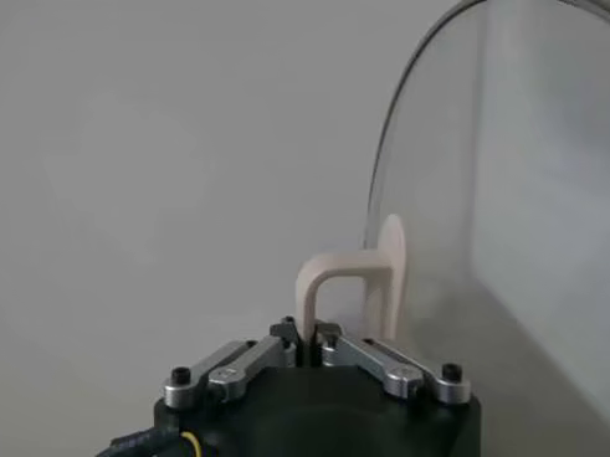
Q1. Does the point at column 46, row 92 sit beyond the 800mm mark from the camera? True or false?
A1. False.

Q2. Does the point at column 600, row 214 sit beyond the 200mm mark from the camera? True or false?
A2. True.

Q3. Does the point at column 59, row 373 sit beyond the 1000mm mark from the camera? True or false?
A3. False.

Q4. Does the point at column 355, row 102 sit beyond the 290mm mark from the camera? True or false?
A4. True.

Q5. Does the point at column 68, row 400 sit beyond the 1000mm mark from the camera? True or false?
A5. False.

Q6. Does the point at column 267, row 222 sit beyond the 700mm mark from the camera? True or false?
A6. False.

